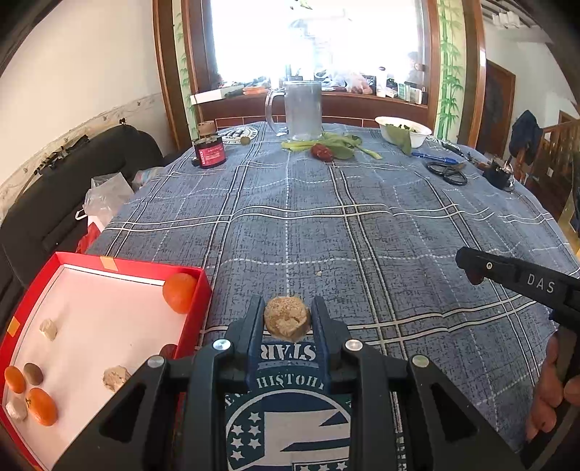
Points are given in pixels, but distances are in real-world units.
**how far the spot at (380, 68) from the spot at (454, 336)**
It's about 1034mm.

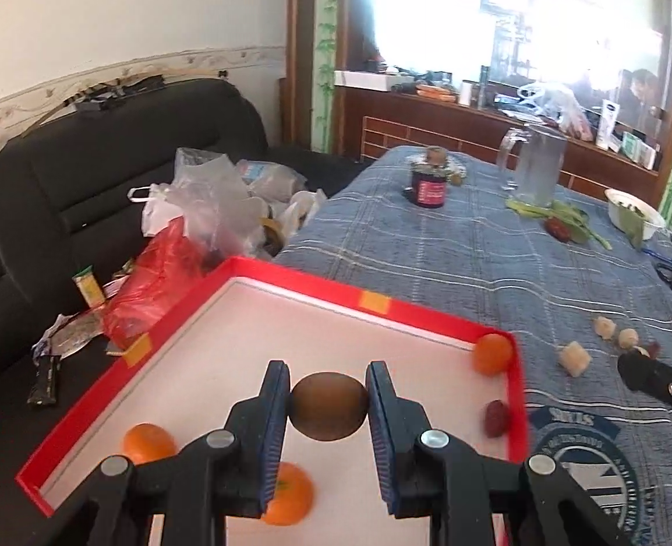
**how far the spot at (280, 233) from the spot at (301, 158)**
It's about 509mm.

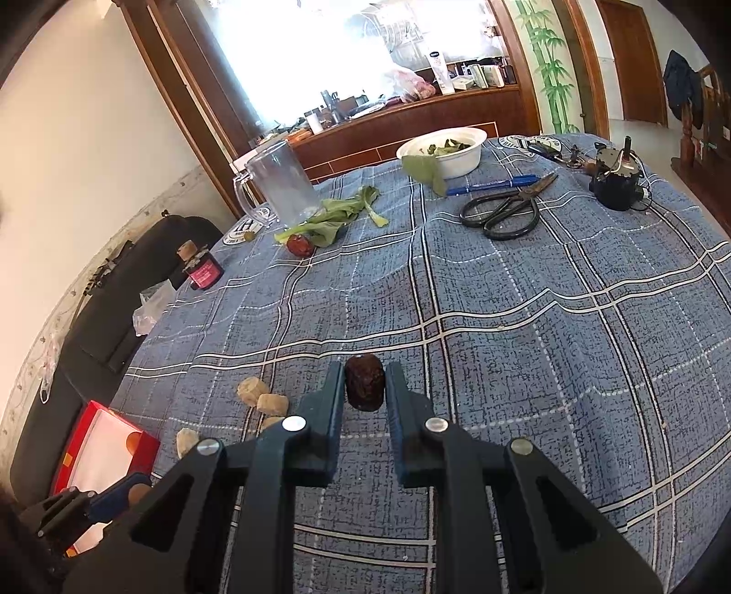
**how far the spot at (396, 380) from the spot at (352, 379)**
It's about 23mm.

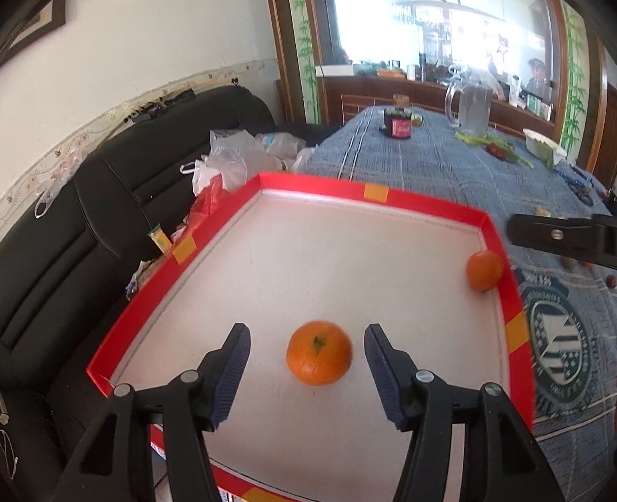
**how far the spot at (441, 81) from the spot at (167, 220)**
It's about 1323mm.

